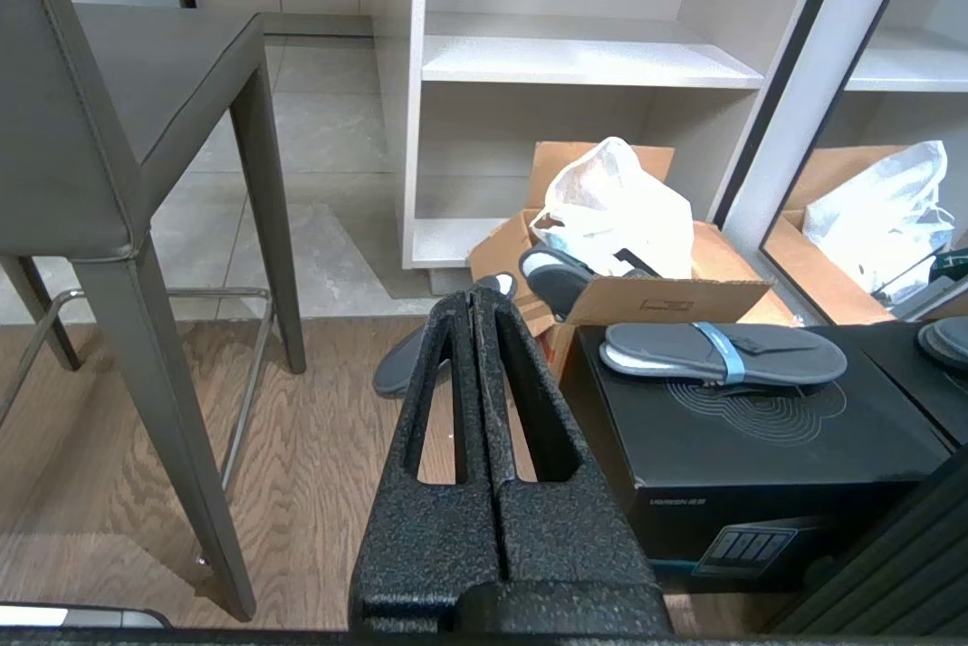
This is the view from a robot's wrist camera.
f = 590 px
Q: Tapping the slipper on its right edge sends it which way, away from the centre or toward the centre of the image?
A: toward the centre
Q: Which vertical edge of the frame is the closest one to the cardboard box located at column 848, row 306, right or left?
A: right
